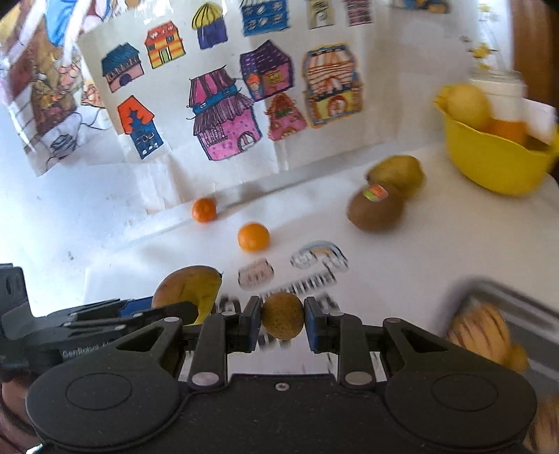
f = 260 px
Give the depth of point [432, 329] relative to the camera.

The depth is 18.6 cm.

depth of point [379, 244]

26.2 cm.

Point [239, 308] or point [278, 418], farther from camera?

Looks like point [239, 308].

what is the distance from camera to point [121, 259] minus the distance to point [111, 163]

Point [121, 259] is farther by 6.5 cm.

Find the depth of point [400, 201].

I'd estimate 24.7 cm.

